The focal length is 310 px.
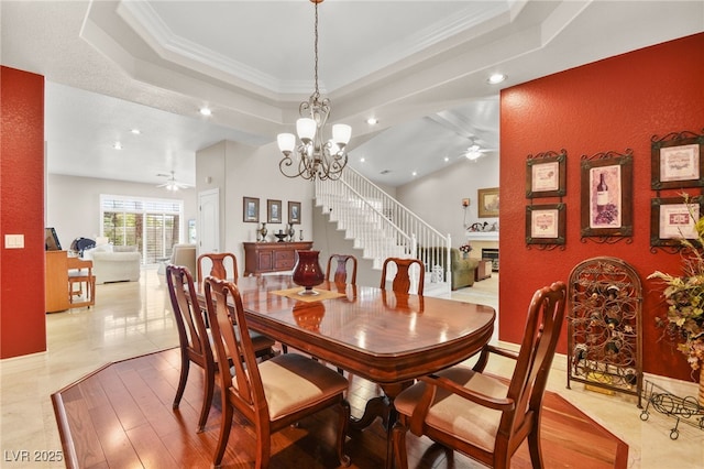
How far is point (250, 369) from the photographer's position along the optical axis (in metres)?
1.36

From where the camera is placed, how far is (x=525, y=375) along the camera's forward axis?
1.14m

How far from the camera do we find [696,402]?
7.43ft

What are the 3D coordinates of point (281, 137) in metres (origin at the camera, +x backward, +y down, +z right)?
(-2.70, -0.84, -0.61)

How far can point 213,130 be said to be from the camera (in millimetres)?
5281

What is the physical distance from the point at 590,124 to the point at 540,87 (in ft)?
1.94

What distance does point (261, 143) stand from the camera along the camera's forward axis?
5.98 m

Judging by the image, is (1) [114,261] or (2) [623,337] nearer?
(2) [623,337]

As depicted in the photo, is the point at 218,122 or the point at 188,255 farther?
the point at 188,255

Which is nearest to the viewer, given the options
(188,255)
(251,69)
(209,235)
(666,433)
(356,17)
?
(666,433)

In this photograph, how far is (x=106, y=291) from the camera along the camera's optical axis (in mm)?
6355

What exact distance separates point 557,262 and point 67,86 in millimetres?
5456

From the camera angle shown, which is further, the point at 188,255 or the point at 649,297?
the point at 188,255

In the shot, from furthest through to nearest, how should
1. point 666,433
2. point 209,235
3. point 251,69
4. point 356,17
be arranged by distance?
point 209,235
point 251,69
point 356,17
point 666,433

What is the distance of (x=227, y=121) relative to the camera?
13.9ft

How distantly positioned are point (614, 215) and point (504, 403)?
7.82 feet

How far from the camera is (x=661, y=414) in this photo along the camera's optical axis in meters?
2.19

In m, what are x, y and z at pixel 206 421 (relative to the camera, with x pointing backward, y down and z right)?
(-1.99, 1.18, -0.92)

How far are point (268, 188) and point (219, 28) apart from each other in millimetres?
3715

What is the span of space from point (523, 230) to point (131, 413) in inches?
141

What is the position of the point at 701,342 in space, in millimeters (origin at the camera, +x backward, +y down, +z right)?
(-2068, 712, 2295)

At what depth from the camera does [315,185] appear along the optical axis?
714 centimetres

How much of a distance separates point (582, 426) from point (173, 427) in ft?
8.59
